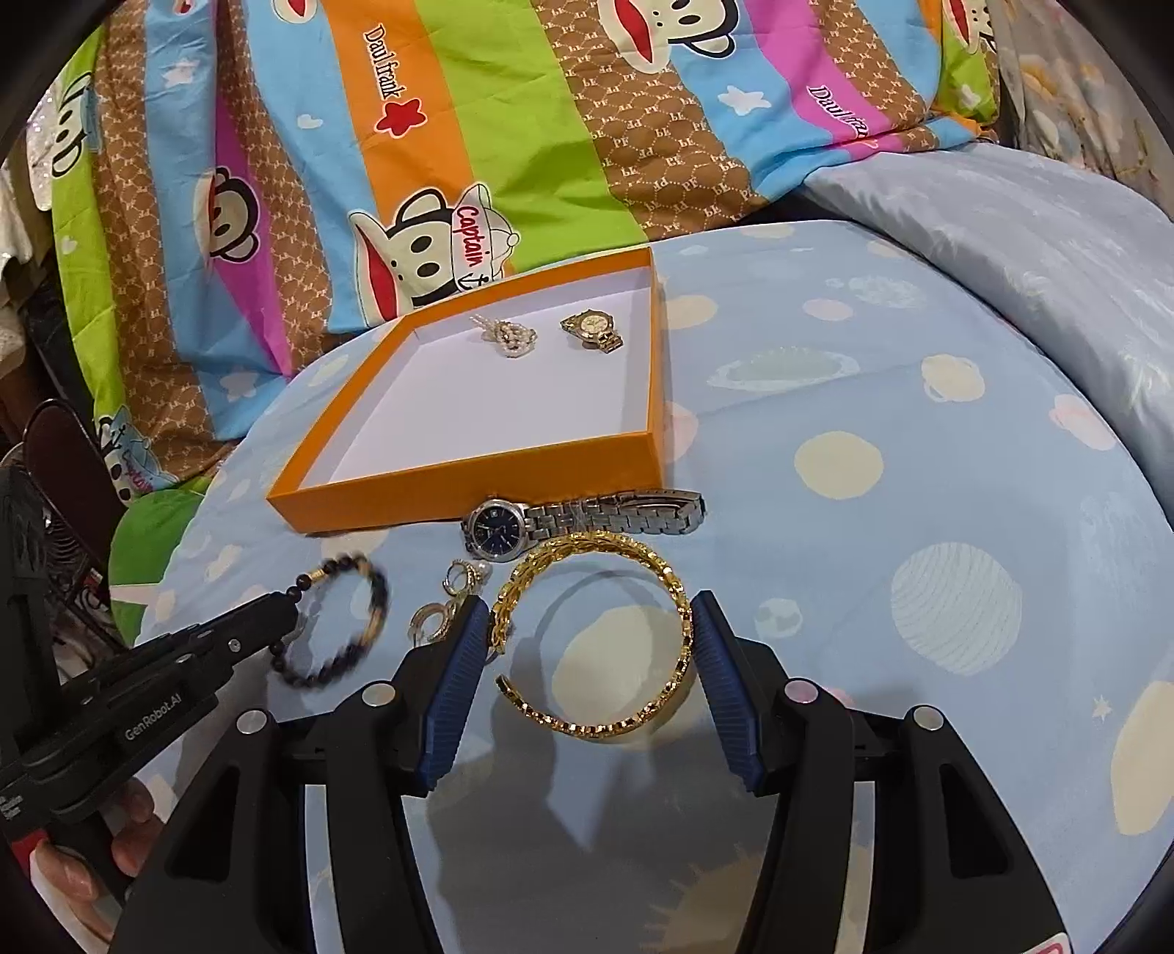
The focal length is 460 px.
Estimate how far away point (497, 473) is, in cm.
16.6
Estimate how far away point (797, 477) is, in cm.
15.5
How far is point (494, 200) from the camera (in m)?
0.45
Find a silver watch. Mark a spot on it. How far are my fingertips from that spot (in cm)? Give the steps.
Where the fingertips would meet: pixel (593, 619), depth ~ 12.9 cm
Silver watch: pixel (573, 518), depth ~ 16.7 cm
Forward = object depth - fingertip depth = 16.7 - 12.9 = 3.8 cm
Right of the fingertips ~ -0.7 cm
Down from the fingertips ~ -2.7 cm
Distance = sqrt(forward**2 + right**2 + down**2) = sqrt(3.8**2 + (-0.7)**2 + (-2.7)**2) = 4.7 cm
